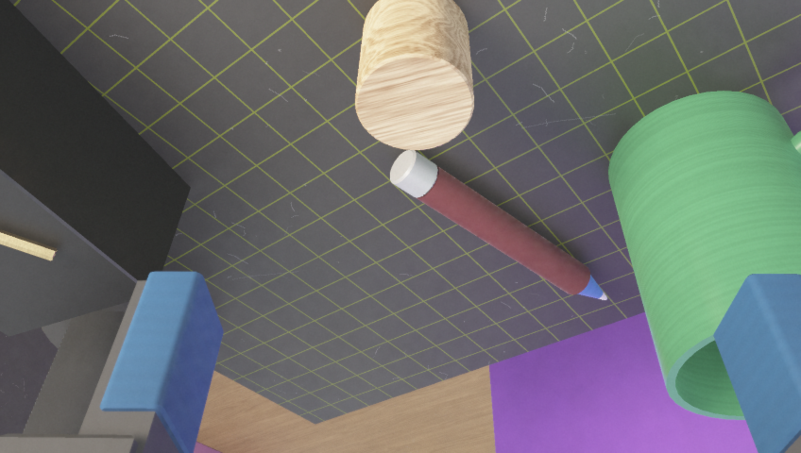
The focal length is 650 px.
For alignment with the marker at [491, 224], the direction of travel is right.
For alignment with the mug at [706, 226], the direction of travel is right.
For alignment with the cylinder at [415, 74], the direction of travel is left.
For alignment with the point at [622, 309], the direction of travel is right.
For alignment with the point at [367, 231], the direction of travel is left.
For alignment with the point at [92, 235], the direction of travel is left.
